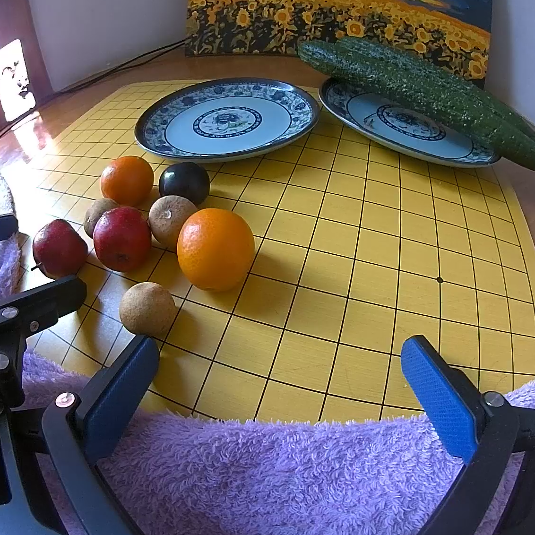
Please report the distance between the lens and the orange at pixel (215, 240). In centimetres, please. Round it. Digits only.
11

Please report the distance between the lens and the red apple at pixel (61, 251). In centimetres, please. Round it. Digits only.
12

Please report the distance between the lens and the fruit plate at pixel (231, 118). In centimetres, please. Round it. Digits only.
22

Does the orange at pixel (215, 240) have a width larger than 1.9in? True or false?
False

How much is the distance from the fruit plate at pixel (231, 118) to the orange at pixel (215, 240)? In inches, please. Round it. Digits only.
6

